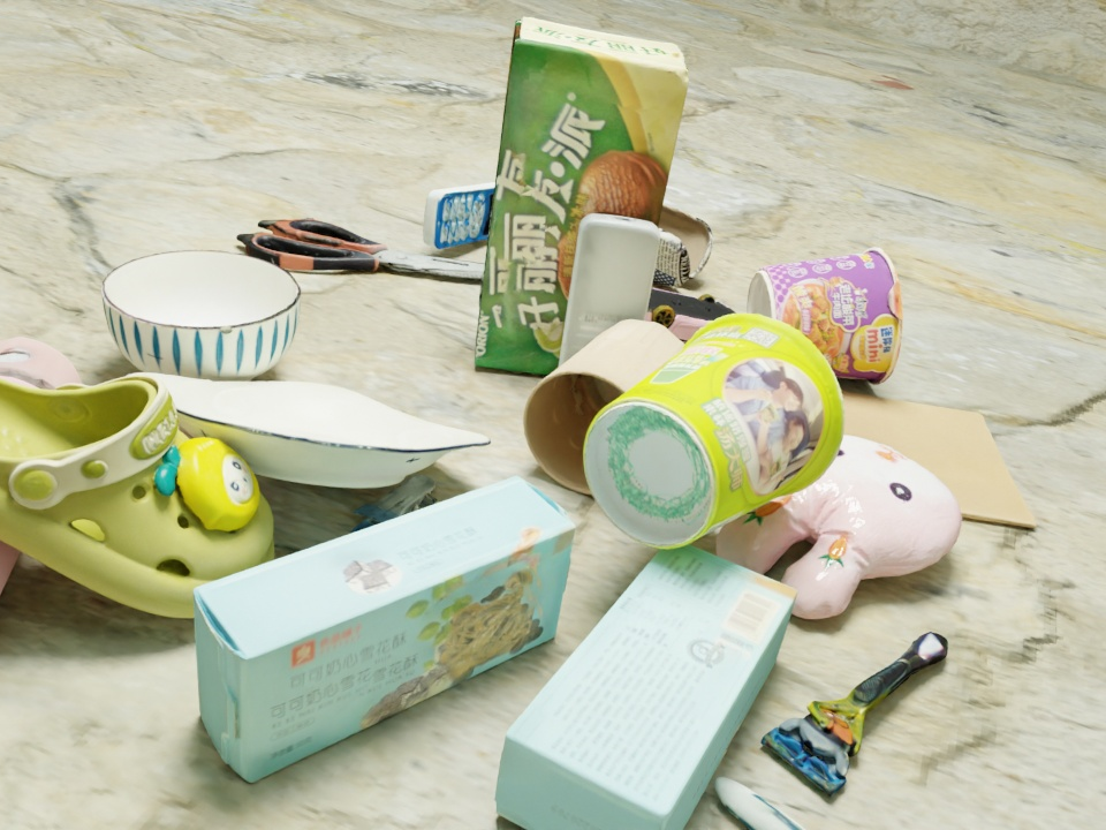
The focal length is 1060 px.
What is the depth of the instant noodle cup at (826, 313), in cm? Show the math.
Edge pixels: (747, 310), (902, 310)
Actual span parallel to the image plane ≈ 12.3 cm
Span in the image = 902 − 747 = 155 px
Depth = focal length × actual span / span in the image = 1060 × 12.3 / 155 = 84.1 cm
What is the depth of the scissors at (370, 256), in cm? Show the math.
Edge pixels: (245, 249), (482, 263)
Actual span parallel to the image plane ≈ 20.1 cm
Span in the image = √((482 − 245)² + (263 − 249)²) = 237 px
Depth = focal length × actual span / span in the image = 1060 × 20.1 / 237 = 89.9 cm
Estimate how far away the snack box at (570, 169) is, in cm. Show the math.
Edge pixels: (588, 29), (543, 374)
Actual span parallel to the image plane ≈ 24.3 cm
Span in the image = √((588 − 543)² + (374 − 29)²) = 348 px
Depth = focal length × actual span / span in the image = 1060 × 24.3 / 348 = 74.0 cm
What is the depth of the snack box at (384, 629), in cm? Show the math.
Edge pixels: (199, 702), (574, 521)
Actual span parallel to the image plane ≈ 19.3 cm
Span in the image = √((574 − 199)² + (702 − 521)²) = 416 px
Depth = focal length × actual span / span in the image = 1060 × 19.3 / 416 = 49.2 cm
